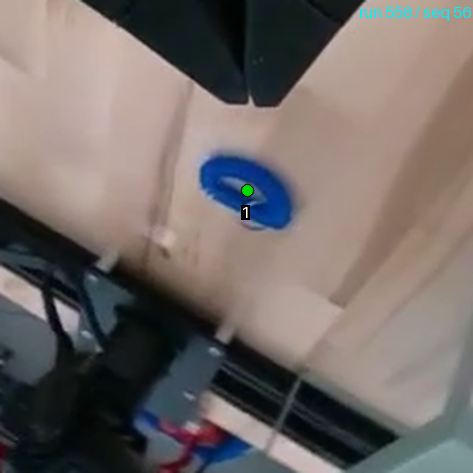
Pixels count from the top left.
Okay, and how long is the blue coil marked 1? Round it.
Approx. 2 inches

